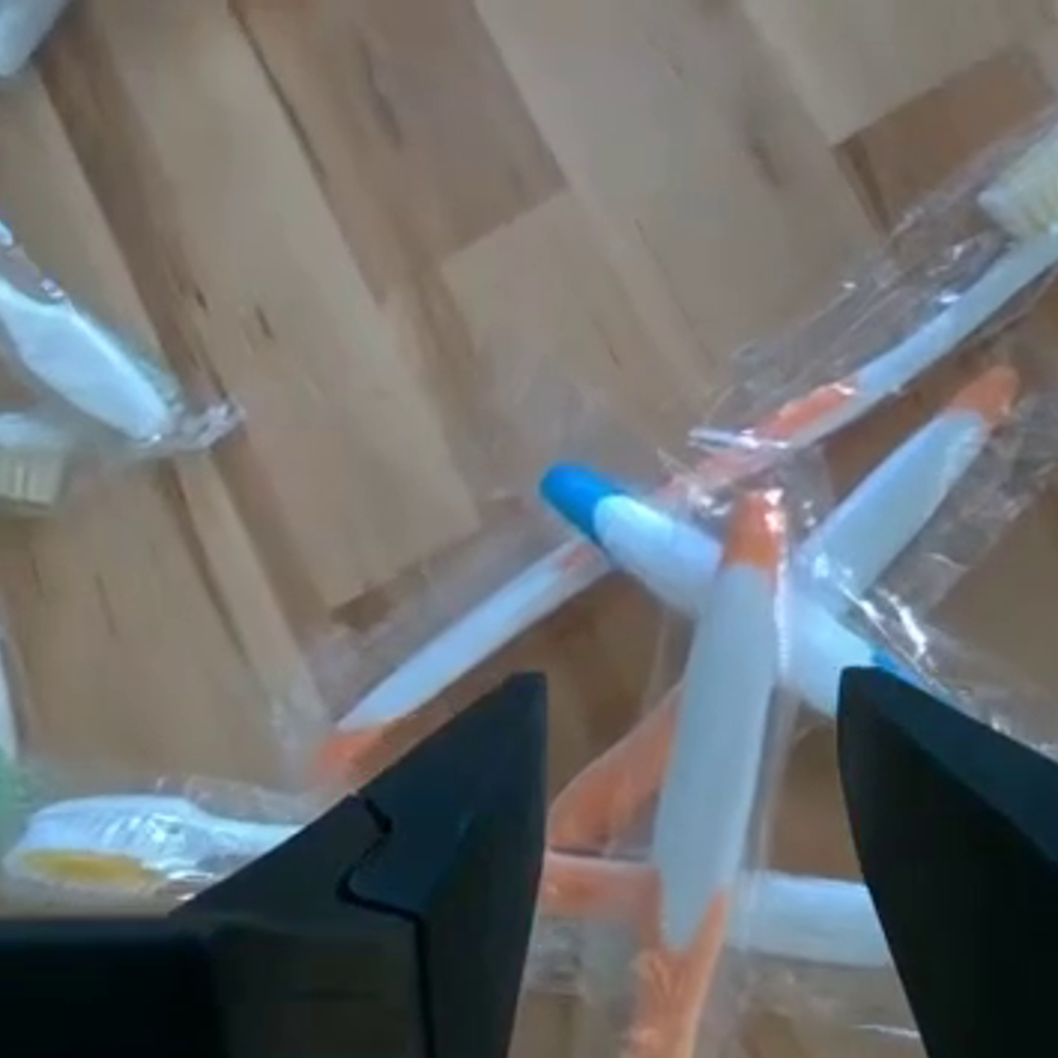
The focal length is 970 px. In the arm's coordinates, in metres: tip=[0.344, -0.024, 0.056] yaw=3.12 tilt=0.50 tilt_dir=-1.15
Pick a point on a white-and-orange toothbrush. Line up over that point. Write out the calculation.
White-and-orange toothbrush: at (724, 673)
Where the gripper would land: (749, 683)
Offset right in the picture ≈ -0.004 m
Offset up in the picture ≈ 0.001 m
Picture right, in the arm's axes = (cos(yaw), sin(yaw)) = (cos(3.12), sin(3.12)) = (-1.000, 0.022)
Picture up, in the arm's axes = (-sin(yaw), cos(yaw)) = (-0.022, -1.000)
Move = offset right · picture right + offset up · picture up = -0.004 · (-1.000, 0.022) + 0.001 · (-0.022, -1.000) = (0.004, -0.001) m
New position = tip + move = (0.344, -0.024) + (0.004, -0.001) = (0.348, -0.025) m
Distance to move = √(0.004² + (-0.001)²) = 0.004 m
Lined up before the move (within 0.02 m)? 0.004 < 0.02, so yes
